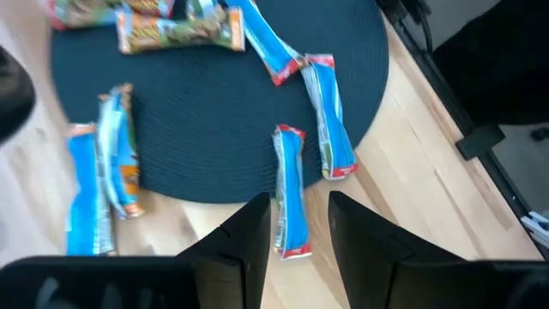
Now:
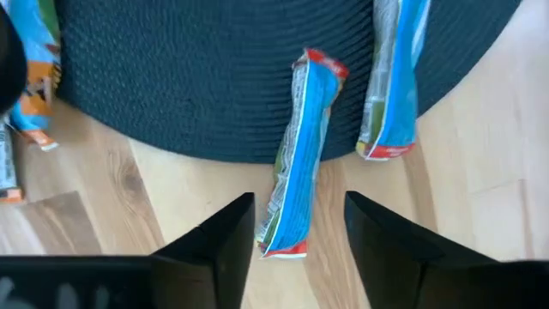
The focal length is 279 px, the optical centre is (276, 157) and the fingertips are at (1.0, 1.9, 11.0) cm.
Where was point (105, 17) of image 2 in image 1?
[160, 135]
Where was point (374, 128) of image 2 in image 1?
[328, 159]
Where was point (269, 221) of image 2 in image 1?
[280, 231]
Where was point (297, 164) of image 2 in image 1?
[289, 191]
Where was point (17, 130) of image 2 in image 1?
[121, 207]
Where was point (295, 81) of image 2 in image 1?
[275, 143]
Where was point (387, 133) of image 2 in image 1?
[336, 159]
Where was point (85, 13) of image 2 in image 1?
[149, 136]
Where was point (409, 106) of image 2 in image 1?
[344, 141]
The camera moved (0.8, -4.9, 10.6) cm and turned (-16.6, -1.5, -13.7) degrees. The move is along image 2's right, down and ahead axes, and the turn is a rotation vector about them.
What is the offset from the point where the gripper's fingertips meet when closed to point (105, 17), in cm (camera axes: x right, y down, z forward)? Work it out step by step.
In image 1: (160, 135)
Lens distortion: small
Without the rotation = (160, 135) rotated by (16.6, 1.5, 13.7) degrees = (178, 22)
Parallax in x = 178 - 105 = 73 px
Pixels from centre = 178 - 276 = -98 px
Depth = (focal length * move right - pixels from centre * move ahead) / parallax = (279 * 0.8 - (-98) * 10.6) / 73 = (223.2 - (-1038.8)) / 73 = 1262 / 73 = 17.3 cm
Right of the camera ~ -10.8 cm
Down from the camera ~ -8.8 cm
From the fingertips = (right, down, depth) - fingertips = (-10.8, -8.8, 17.3) - (1.0, 1.9, 11.0) = (-11.8, -10.7, 6.3) cm
Between the fingers? no
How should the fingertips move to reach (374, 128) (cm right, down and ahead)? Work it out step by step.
In image 1: (328, 159)
Lens distortion: small
Without the rotation = (328, 159) rotated by (16.6, 1.5, 13.7) degrees = (345, 91)
Parallax in y = 91 - 128 = -37 px
Pixels from centre = 91 - 157 = -66 px
Depth = (focal length * move down - pixels from centre * move ahead) / parallax = (279 * (-4.9) - (-66) * 10.6) / (-37) = (-1367.1 - (-699.6)) / (-37) = -667.5 / (-37) = 18.0 cm
Right of the camera = (x - centre x) * depth / focal length = (374 - 276) * 18.0 / 279 = 6.3 cm
Down from the camera = (y - centre y) * depth / focal length = (128 - 157) * 18.0 / 279 = -1.9 cm
From the fingertips = (right, down, depth) - fingertips = (6.3, -1.9, 18.0) - (1.0, 1.9, 11.0) = (5.3, -3.8, 7.0) cm
Between the fingers? no
